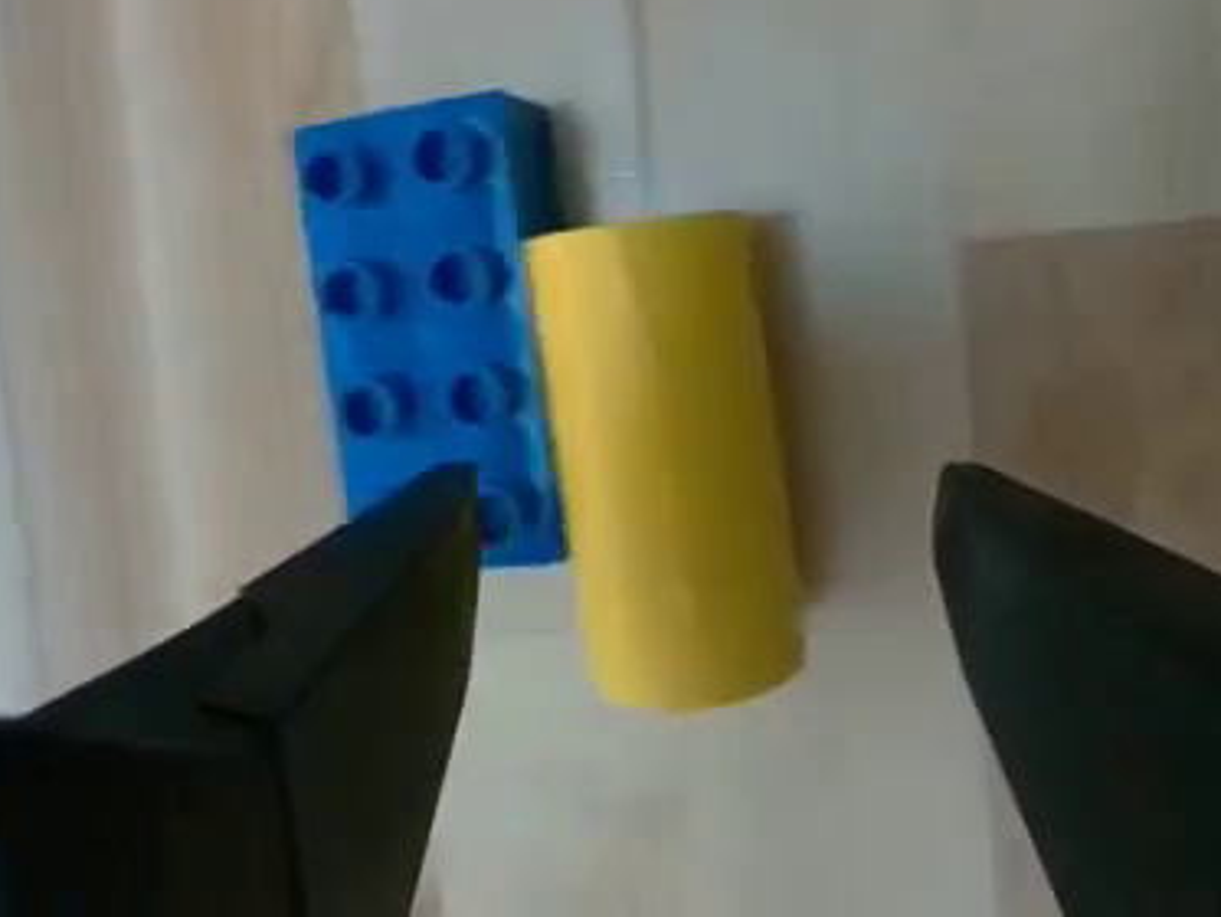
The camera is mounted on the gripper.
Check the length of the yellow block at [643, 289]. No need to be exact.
6 centimetres.
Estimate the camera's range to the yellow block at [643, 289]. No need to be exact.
13 centimetres.
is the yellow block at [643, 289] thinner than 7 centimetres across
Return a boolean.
True
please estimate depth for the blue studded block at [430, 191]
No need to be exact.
14 centimetres.
